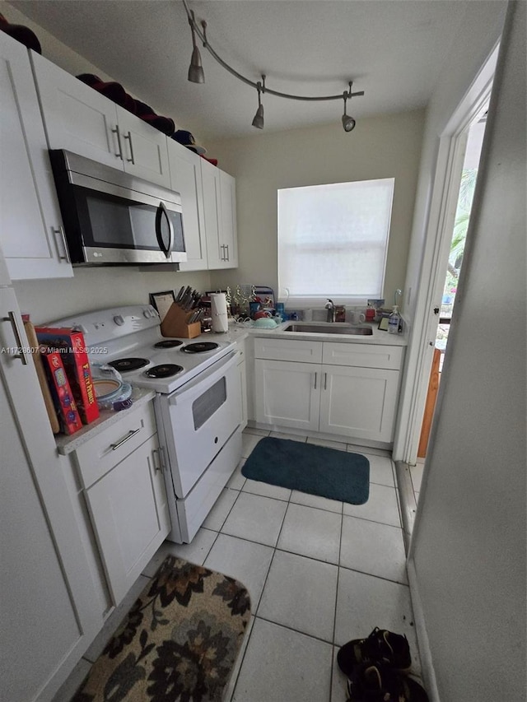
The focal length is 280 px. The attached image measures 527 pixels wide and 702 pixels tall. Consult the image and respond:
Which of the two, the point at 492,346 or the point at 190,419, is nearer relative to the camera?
the point at 492,346

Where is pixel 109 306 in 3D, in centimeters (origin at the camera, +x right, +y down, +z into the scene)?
(-96, -28, 172)

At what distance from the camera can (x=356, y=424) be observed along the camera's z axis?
224 centimetres

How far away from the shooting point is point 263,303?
267 centimetres

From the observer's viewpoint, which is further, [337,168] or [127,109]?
[337,168]

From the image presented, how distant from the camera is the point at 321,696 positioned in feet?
3.19

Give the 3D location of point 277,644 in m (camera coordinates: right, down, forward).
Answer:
(0.05, 1.17, 1.11)

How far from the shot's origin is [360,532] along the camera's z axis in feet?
5.15

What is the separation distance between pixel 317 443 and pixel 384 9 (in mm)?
2580

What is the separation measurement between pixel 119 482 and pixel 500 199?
5.17 ft

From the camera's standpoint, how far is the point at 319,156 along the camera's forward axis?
2391 mm

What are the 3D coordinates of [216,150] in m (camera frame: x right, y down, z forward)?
(-0.45, -1.90, 2.62)

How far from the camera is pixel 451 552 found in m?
0.90

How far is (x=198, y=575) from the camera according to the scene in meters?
1.35

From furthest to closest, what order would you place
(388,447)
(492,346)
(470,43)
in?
(388,447) → (470,43) → (492,346)

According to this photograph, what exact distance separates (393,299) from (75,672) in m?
2.91

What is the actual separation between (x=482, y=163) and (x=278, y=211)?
1.97 meters

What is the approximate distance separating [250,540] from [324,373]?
1.23 metres

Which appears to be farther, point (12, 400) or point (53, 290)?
point (53, 290)

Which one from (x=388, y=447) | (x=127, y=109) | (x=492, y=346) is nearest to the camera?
(x=492, y=346)

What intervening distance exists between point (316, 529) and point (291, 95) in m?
2.75

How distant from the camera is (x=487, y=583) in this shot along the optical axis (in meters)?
0.68

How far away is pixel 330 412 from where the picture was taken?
2.29 m
